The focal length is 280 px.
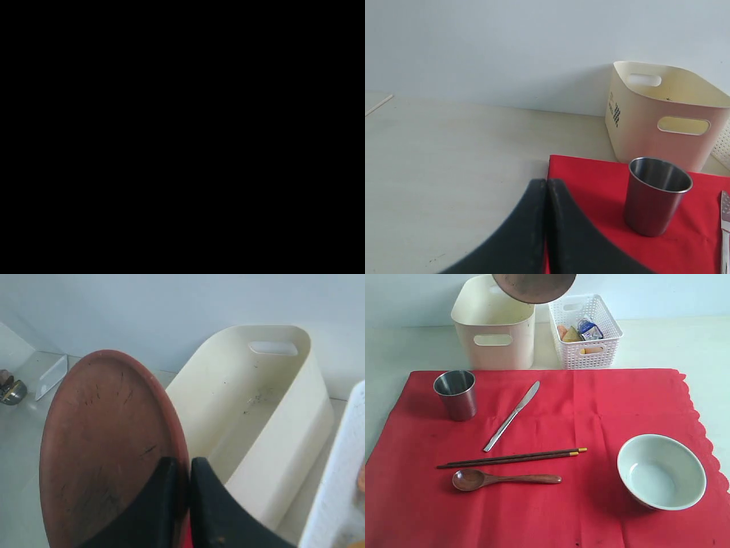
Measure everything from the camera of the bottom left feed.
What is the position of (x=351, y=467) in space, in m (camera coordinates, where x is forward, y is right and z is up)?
(0.301, 0.180, -0.072)

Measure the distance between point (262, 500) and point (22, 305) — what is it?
103.4 centimetres

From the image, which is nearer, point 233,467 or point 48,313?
point 233,467

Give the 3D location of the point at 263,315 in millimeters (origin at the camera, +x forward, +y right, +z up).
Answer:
(356, 104, 105)

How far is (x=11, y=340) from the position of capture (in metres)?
1.316

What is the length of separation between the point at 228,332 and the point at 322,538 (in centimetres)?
28.2

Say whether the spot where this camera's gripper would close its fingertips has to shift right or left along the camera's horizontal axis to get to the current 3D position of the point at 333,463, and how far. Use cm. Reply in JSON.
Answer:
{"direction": "right", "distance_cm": 14.5}

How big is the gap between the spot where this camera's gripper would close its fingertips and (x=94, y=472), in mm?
66

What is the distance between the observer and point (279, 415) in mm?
276

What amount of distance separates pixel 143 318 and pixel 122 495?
474mm

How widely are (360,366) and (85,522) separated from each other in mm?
328

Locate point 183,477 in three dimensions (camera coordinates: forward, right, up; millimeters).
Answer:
(101, 1, -28)

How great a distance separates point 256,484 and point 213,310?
0.830ft

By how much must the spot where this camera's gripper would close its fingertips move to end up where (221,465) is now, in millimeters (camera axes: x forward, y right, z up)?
(321, 63, -69)

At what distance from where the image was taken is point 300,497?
349 millimetres

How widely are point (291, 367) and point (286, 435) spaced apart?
140mm

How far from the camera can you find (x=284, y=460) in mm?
306

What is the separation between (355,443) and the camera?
0.990 ft

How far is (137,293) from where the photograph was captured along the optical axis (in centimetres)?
49.9

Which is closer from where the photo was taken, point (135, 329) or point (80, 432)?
point (80, 432)

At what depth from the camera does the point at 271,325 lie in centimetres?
35.7

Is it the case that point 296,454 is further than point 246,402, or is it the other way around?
point 246,402

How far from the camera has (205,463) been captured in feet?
0.360

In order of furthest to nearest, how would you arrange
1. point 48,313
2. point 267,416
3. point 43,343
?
point 43,343
point 48,313
point 267,416

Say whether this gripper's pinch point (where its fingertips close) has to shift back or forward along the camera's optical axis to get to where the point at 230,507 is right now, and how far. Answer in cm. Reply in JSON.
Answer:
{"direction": "back", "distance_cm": 4.0}

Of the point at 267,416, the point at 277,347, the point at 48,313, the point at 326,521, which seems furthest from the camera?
the point at 48,313

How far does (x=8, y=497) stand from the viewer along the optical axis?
0.785 m
